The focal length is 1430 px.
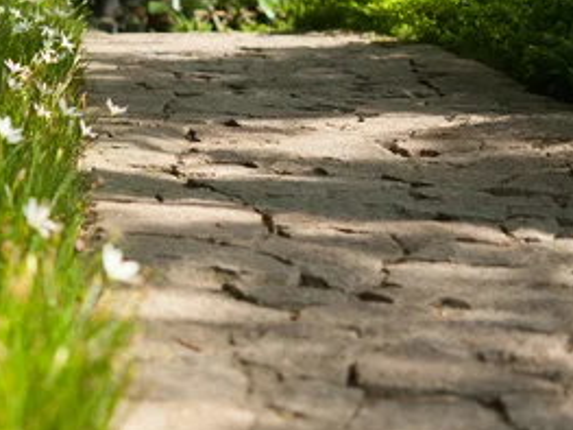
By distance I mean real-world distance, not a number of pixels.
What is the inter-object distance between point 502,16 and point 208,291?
5.69 meters

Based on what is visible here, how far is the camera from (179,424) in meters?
2.86

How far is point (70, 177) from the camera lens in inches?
162

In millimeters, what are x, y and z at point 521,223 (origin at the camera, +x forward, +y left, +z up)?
(4980, -799, -29)

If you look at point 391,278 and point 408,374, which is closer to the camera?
point 408,374

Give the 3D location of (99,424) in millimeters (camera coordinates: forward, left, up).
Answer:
(2537, 333, -373)

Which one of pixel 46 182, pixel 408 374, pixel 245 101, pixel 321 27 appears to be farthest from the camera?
pixel 321 27

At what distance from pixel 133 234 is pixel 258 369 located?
1215mm

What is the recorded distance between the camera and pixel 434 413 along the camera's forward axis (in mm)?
3068

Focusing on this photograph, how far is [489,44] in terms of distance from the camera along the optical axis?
9021 millimetres

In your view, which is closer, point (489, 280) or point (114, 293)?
point (114, 293)

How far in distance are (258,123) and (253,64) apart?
238cm

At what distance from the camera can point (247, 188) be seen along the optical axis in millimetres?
5309

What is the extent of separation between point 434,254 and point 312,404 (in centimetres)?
149

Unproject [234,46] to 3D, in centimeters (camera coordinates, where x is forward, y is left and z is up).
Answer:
(1040, 38, 122)

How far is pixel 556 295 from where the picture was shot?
406 centimetres

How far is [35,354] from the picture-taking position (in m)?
2.49

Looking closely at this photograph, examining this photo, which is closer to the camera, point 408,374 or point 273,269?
point 408,374

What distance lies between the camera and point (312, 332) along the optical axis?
355cm

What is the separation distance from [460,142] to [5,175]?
3.07m

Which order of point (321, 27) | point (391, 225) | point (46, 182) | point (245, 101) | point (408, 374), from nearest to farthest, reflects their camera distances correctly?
point (408, 374) < point (46, 182) < point (391, 225) < point (245, 101) < point (321, 27)

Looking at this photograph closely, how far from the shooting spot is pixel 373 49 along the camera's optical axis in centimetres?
1007

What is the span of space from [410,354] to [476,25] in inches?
242
